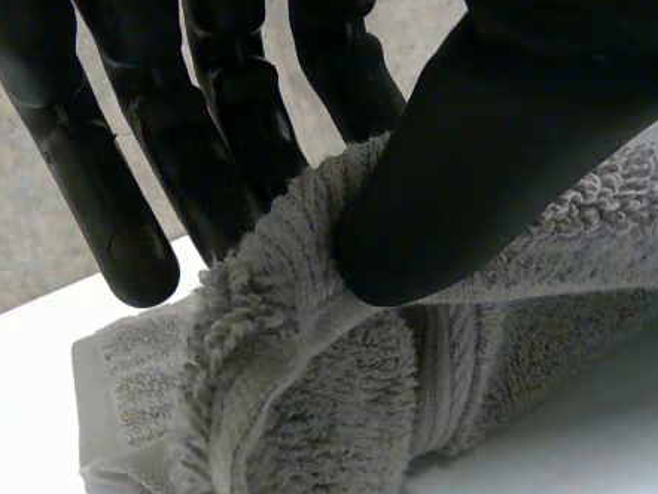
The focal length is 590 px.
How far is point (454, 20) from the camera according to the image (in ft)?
2.424

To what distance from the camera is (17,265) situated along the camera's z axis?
23.08 inches

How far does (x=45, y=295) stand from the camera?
597 mm

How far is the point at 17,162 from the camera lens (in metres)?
0.573

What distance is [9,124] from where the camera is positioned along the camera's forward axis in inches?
22.27

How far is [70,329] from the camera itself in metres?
0.501

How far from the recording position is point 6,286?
58.4 cm

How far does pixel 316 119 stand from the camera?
688mm

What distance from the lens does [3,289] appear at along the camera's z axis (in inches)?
22.99
